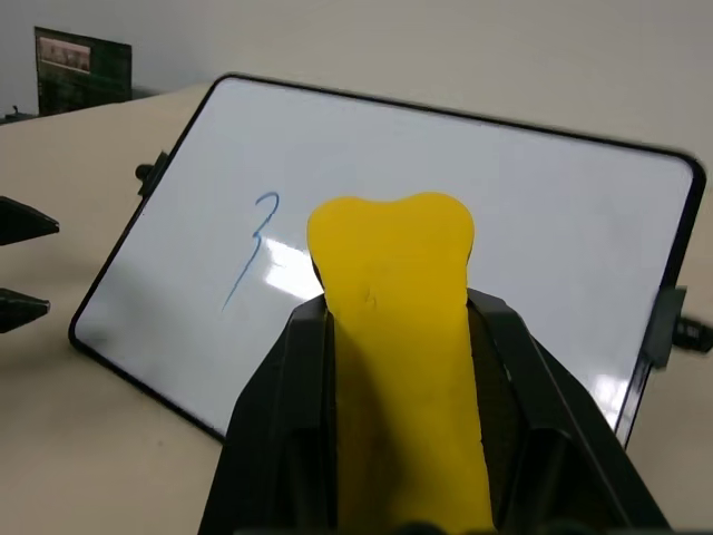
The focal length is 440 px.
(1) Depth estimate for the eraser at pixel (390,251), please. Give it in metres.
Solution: around 0.096 m
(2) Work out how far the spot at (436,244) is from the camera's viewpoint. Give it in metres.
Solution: around 0.097 m
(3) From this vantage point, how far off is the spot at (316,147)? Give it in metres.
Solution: around 0.257 m
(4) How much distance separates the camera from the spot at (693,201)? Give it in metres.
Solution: around 0.192 m
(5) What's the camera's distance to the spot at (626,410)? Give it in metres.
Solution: around 0.168 m
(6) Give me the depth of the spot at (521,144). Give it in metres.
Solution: around 0.228 m
